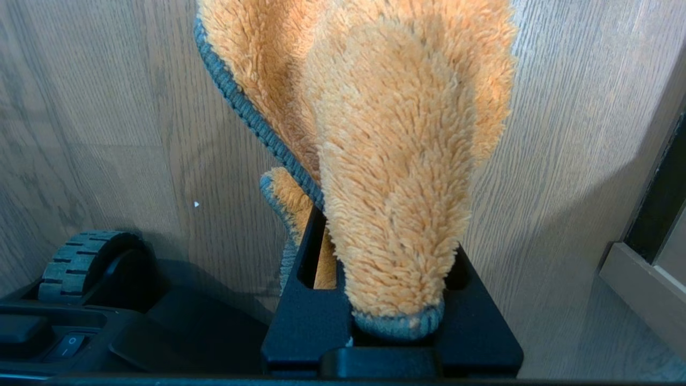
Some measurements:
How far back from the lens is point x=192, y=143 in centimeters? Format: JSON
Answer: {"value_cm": 44.2}
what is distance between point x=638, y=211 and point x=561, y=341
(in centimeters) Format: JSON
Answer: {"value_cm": 25.9}
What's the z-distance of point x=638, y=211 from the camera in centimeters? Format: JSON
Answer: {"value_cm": 46.4}
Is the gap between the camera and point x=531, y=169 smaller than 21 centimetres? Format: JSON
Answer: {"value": false}
